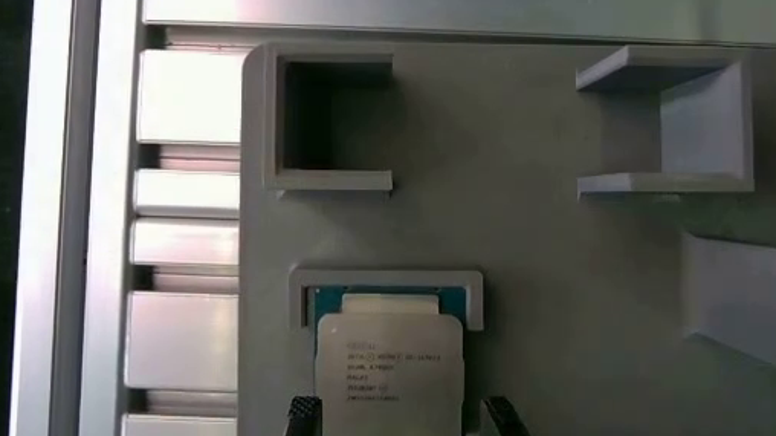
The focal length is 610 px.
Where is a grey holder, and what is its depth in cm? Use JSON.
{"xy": [680, 100], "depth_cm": 18.1}
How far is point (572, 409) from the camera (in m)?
0.189
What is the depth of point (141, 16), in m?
0.201
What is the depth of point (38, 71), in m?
0.197
